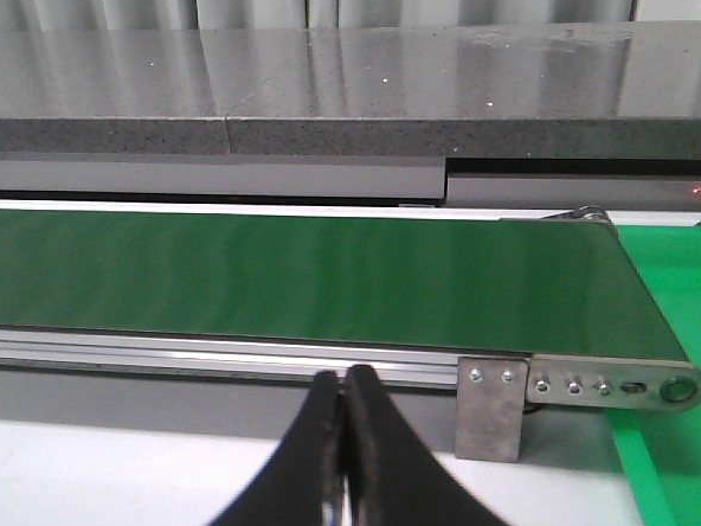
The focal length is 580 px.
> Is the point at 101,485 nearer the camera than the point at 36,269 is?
Yes
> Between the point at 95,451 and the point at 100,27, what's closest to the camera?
point at 95,451
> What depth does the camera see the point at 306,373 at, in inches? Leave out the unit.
12.1
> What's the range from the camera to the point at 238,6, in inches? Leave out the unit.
46.6
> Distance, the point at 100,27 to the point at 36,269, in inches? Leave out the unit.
41.2
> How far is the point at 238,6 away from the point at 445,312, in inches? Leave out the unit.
41.8
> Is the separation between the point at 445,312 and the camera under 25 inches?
Yes
